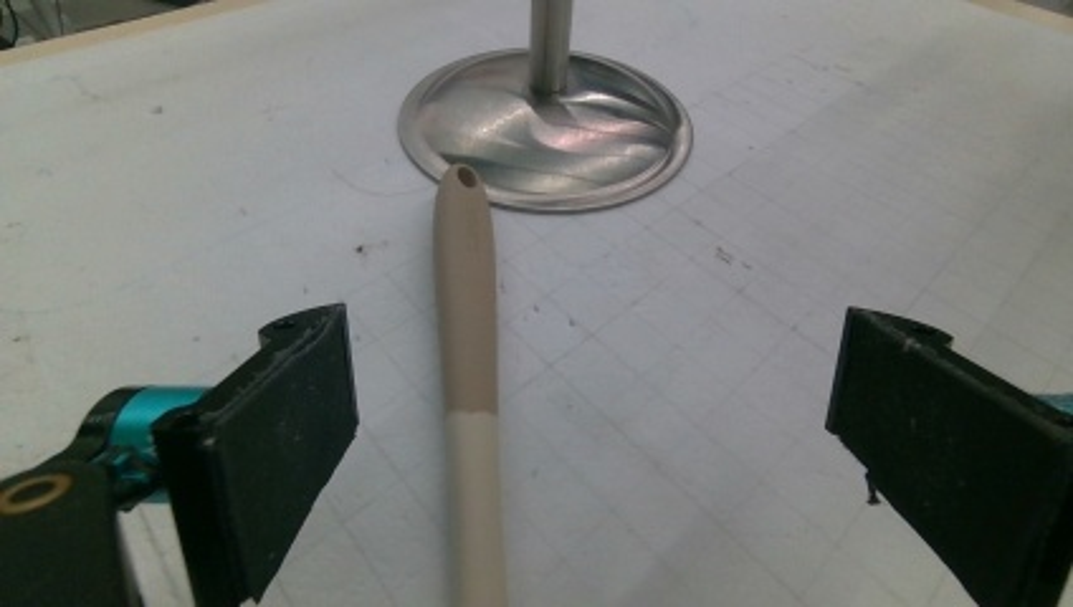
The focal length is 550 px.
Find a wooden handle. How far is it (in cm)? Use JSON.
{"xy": [464, 246], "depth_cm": 20.0}
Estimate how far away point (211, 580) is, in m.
0.060
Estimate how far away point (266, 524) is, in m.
0.065
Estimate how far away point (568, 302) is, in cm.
20.5
